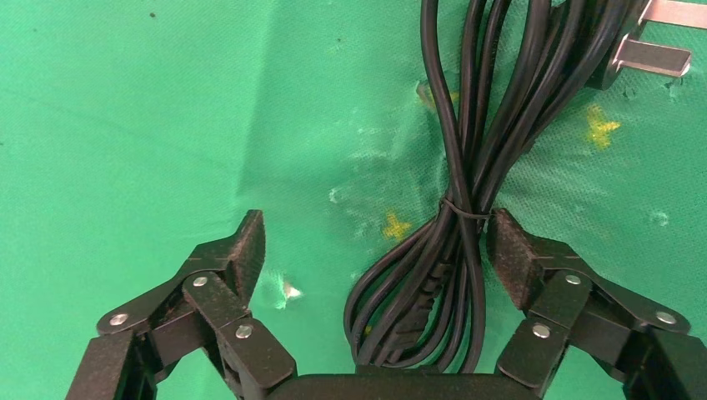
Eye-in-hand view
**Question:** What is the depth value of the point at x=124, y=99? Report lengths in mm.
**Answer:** 181

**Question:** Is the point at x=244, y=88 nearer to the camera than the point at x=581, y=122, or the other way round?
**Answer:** point at x=581, y=122

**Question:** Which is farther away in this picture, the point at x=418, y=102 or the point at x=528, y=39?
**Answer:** point at x=418, y=102

